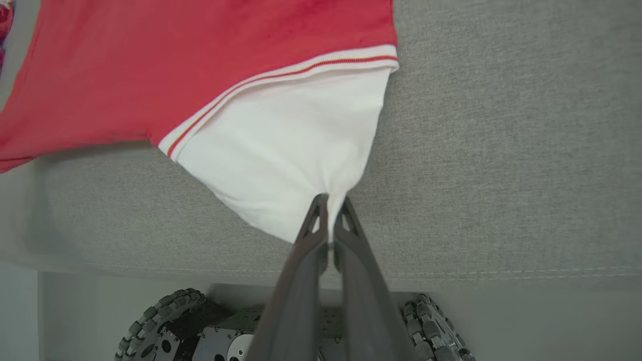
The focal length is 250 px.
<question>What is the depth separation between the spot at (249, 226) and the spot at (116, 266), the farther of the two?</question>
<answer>46 mm</answer>
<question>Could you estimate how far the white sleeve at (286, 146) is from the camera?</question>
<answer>146 mm</answer>
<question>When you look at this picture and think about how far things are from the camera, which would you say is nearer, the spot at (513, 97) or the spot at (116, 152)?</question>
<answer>the spot at (513, 97)</answer>
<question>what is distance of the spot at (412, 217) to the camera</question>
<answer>149 mm</answer>
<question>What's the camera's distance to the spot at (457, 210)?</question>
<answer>142 mm</answer>
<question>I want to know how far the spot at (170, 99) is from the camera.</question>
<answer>181 mm</answer>
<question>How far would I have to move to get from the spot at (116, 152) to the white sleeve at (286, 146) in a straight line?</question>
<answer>175 mm</answer>
